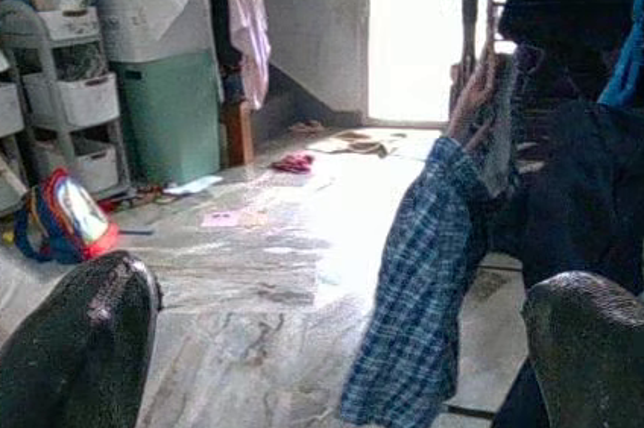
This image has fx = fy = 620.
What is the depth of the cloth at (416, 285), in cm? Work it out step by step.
Actual size: about 9.8 cm
Endpoints: (380, 275), (463, 299)
Apparent size = sqrt((463 - 380)^2 + (299 - 275)^2) = 86 px
Depth = focal length * actual size / apparent size = 620 * 9.8 / 86 = 70.7 cm
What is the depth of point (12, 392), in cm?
6.3
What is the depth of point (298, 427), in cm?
124.2
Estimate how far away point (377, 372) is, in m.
0.70
